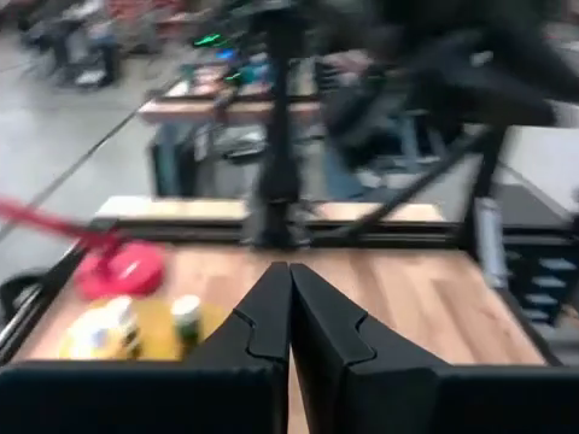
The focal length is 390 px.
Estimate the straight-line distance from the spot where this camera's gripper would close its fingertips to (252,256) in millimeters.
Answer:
634

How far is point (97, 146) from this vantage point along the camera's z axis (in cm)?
349.1

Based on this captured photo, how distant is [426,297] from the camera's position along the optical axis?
65.6 cm

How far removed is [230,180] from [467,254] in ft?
7.019

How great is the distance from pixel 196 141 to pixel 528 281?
197.2cm

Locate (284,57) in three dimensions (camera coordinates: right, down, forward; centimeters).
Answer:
(-0.9, -24.2, 59.3)

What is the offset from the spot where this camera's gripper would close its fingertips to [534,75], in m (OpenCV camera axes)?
(0.125, -0.093, 0.101)

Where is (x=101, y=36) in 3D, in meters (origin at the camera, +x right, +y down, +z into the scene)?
(-2.536, -2.442, 5.061)

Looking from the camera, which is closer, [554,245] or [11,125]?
[554,245]

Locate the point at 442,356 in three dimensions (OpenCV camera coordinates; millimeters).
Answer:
(208, 191, 552)

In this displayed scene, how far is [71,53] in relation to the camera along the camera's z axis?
491.0cm

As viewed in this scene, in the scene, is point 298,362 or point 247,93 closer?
point 298,362

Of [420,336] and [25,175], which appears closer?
[420,336]

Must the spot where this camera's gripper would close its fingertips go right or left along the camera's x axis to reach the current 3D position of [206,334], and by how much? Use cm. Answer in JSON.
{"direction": "left", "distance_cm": 10.8}

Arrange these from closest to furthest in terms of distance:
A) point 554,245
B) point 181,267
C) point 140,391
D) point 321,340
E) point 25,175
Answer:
point 140,391 < point 321,340 < point 181,267 < point 554,245 < point 25,175

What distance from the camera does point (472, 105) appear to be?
22.4 cm

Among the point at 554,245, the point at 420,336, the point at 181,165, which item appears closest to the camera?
the point at 420,336

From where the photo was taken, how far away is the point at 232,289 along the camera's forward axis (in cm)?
65.2

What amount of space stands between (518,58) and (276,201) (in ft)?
1.748

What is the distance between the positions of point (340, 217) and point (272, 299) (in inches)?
30.15

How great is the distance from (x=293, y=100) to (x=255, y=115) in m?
1.129

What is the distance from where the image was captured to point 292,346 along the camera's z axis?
9.3cm

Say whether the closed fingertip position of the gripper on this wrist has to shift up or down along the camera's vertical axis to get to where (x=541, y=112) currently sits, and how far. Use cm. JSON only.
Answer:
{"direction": "up", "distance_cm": 7.1}

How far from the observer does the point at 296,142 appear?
2.191 ft

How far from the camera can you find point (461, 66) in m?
0.229

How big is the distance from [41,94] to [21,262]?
12.942 ft

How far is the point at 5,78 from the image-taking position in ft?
16.580
